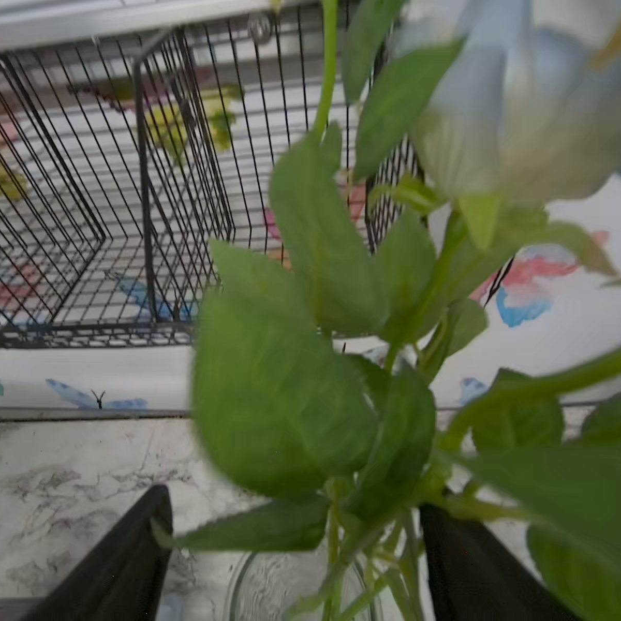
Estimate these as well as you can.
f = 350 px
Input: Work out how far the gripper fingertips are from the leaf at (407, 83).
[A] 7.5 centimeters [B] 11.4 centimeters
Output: [B] 11.4 centimeters
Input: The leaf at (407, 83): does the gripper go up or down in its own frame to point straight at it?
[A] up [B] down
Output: [A] up
